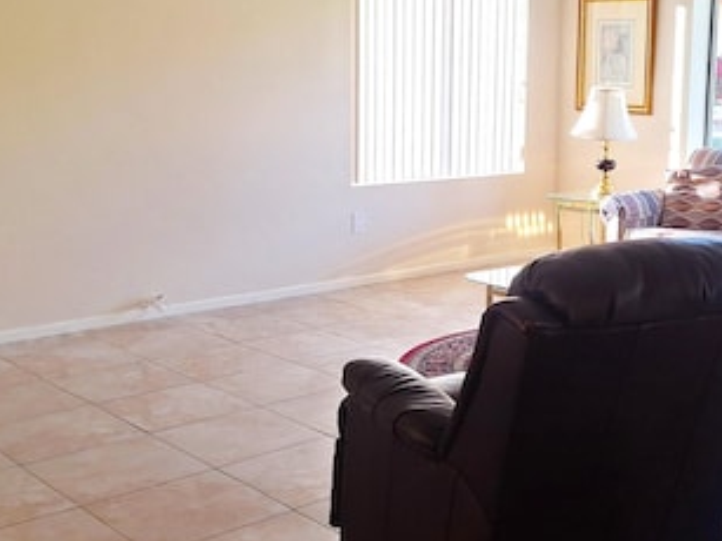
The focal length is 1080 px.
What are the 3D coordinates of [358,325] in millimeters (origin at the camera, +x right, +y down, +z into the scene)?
(-7, 282, 5587)

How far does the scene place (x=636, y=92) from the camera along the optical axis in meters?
6.96

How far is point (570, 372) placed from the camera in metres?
1.99

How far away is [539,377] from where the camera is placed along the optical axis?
1.96 metres

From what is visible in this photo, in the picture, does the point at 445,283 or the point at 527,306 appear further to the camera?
the point at 445,283

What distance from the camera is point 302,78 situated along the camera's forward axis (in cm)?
612

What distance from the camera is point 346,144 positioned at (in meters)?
6.40

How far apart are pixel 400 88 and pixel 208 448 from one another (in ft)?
11.0

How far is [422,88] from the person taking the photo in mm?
6716

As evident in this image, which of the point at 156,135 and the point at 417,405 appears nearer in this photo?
the point at 417,405

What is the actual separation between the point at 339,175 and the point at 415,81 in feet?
2.65

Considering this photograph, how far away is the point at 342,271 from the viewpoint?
6529 millimetres

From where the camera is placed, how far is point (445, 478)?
222cm

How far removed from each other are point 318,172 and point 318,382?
6.56 feet

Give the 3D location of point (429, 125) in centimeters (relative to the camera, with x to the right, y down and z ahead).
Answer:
(43, -91, 681)

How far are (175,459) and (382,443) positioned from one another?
148cm

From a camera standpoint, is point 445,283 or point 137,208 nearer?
point 137,208

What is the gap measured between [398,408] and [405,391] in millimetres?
66

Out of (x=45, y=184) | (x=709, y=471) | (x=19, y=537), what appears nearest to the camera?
(x=709, y=471)

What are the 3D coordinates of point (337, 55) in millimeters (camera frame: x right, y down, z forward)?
(-131, -1236, 6239)

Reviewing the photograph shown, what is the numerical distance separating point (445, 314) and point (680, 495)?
351 cm

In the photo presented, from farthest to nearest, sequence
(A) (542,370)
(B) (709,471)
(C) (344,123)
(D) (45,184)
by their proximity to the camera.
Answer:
(C) (344,123) → (D) (45,184) → (B) (709,471) → (A) (542,370)

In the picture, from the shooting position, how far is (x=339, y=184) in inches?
252
